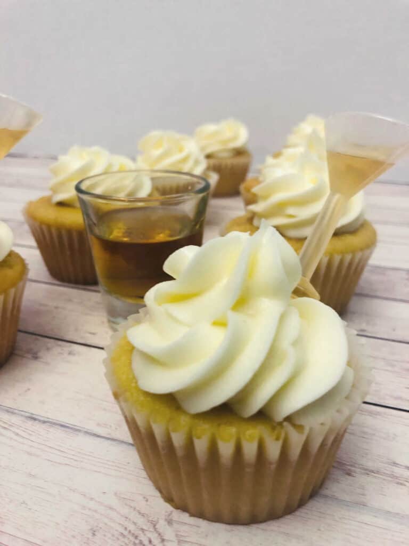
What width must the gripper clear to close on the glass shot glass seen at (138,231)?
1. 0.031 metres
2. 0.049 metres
2. 0.049 metres
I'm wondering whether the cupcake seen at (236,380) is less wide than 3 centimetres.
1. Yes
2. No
2. No
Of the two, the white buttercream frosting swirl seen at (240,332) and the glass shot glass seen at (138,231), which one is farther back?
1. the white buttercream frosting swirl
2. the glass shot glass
2. the glass shot glass
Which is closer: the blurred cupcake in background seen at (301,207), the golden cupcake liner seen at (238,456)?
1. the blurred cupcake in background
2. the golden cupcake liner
2. the golden cupcake liner
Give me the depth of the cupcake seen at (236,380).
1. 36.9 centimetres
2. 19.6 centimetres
2. 19.6 centimetres
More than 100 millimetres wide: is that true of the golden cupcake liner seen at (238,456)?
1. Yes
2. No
2. No
